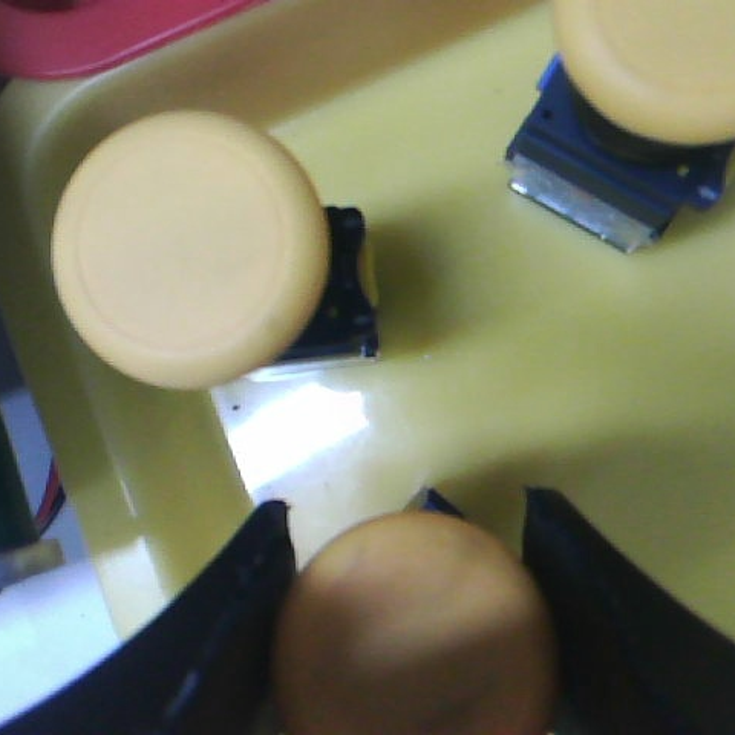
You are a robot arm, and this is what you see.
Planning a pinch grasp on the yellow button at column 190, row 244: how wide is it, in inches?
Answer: 1.5
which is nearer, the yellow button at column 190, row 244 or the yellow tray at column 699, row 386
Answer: yellow button
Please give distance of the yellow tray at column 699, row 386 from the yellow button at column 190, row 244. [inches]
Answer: 4.7
